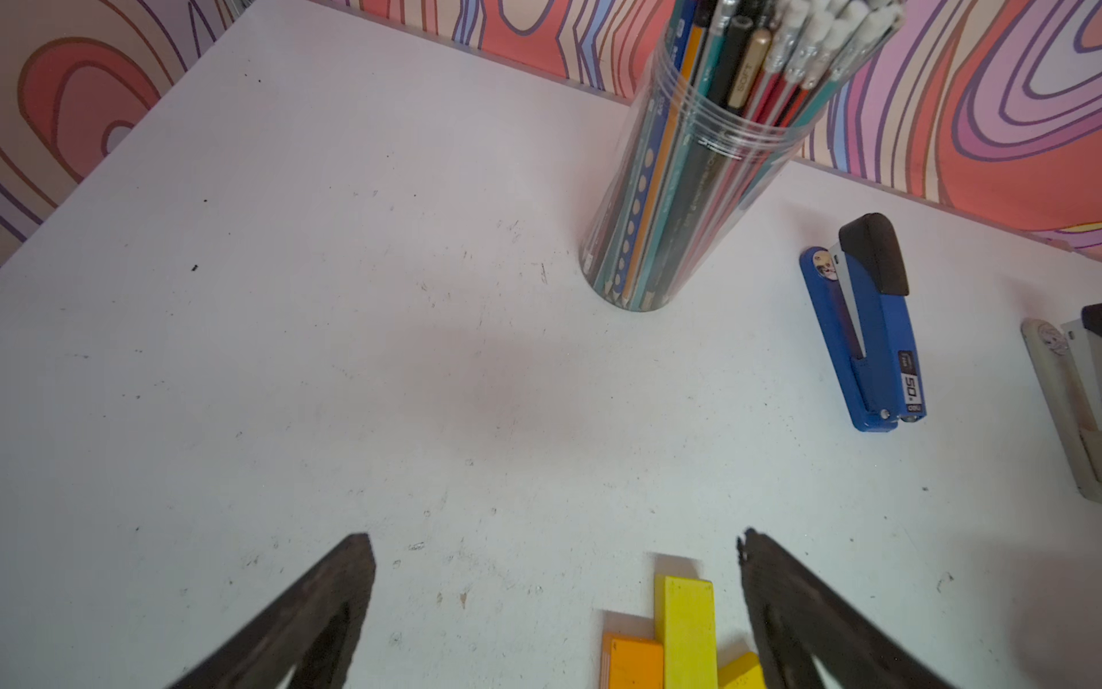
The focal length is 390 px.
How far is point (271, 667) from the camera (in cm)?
6.4
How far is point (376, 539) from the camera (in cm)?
20.1
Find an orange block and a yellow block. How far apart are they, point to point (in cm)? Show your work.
Orange block: pixel (634, 662), depth ≈ 19.1 cm
Yellow block: pixel (685, 633), depth ≈ 20.1 cm
Offset in the image plane ≈ 2.9 cm
Depth offset = 20.1 - 19.1 = 1.0 cm
Total distance = sqrt(offset in the image plane^2 + depth offset^2) = sqrt(2.9^2 + 1.0^2) = 3.1 cm
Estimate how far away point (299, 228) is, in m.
0.263
